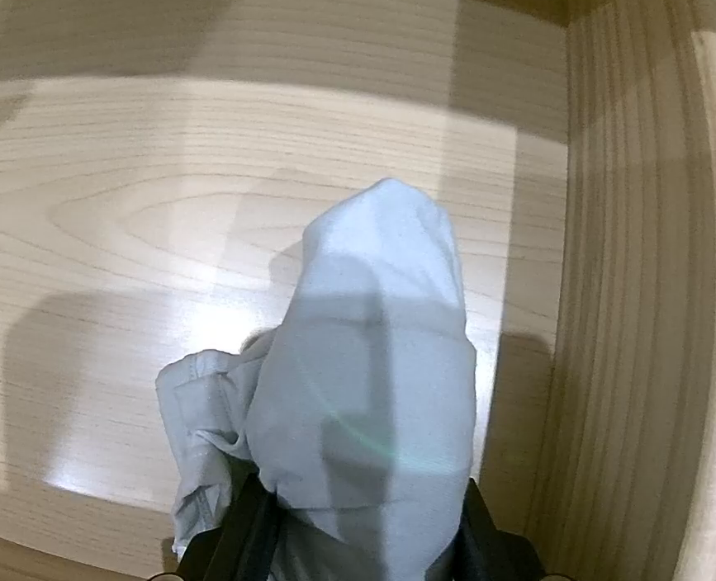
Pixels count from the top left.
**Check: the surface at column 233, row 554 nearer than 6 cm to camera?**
No.

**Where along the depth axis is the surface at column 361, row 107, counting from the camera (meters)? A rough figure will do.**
0.14 m, roughly.

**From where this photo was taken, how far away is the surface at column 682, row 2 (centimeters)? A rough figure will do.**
I'd estimate 10 cm.

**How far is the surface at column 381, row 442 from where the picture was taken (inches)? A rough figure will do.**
Depth: 3 in.

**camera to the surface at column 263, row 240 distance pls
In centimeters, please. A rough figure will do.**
It's about 14 cm away.

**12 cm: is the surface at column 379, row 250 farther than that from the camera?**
No.

